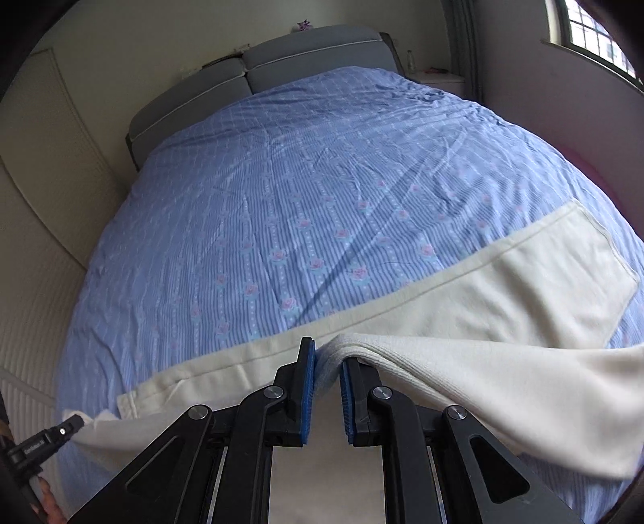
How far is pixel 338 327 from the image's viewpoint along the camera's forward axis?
11.29 inches

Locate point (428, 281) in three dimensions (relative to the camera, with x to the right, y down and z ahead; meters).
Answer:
(0.131, 0.006, 0.295)

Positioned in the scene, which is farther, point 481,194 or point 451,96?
point 451,96

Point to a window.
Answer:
(595, 36)

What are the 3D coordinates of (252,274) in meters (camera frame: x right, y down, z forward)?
(-0.111, -0.004, 0.370)

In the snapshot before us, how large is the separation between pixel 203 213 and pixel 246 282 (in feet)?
0.907

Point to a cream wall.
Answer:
(48,169)

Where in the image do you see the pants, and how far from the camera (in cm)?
(502, 306), 24.9 cm

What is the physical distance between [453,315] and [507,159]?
0.438m

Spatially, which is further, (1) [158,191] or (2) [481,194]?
(1) [158,191]

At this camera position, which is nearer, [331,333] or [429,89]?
[331,333]

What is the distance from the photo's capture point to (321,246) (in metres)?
0.370

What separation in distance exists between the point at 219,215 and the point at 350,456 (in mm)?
495

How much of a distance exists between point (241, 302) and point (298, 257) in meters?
0.107

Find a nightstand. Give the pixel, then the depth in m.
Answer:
(438, 76), 1.238 m

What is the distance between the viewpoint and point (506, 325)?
0.235 metres

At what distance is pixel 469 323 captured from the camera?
0.251 meters

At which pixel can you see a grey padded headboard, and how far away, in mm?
(257,68), 1050 mm

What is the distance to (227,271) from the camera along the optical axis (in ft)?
1.272

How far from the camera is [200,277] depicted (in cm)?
39.8

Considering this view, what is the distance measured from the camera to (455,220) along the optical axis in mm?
340

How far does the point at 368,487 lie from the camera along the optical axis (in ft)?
0.585
